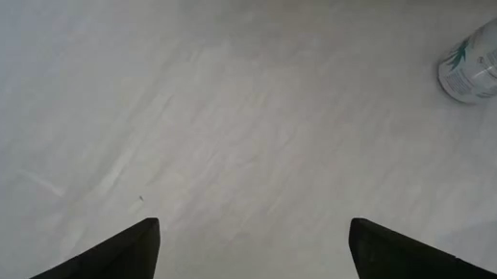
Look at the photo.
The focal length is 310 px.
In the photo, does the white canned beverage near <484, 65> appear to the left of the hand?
No

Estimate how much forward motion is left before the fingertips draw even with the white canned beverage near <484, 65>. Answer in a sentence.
The axial distance from the jaws to the white canned beverage near <484, 65> is 156 mm.

